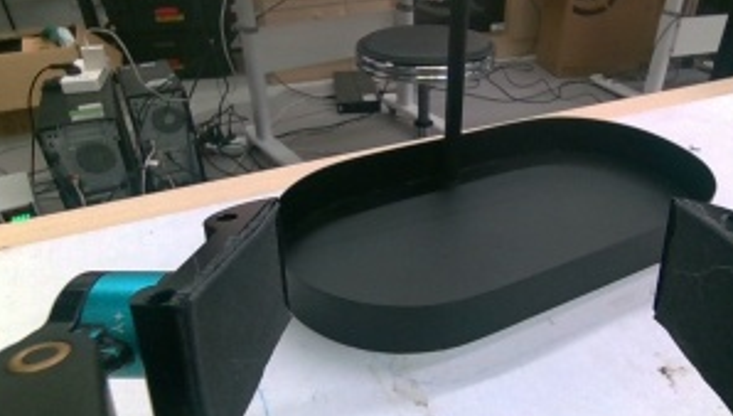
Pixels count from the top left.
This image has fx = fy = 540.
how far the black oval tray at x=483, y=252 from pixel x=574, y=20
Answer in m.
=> Around 2.6 metres.
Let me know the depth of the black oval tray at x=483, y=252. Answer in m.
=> Around 0.3 metres.
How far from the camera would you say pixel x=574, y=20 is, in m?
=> Around 2.6 metres.
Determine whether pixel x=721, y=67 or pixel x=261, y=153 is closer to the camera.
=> Pixel x=721, y=67.
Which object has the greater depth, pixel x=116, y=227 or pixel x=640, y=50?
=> Pixel x=640, y=50.
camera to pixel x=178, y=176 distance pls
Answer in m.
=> Around 1.6 metres.
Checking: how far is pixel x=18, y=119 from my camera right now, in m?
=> Around 2.4 metres.
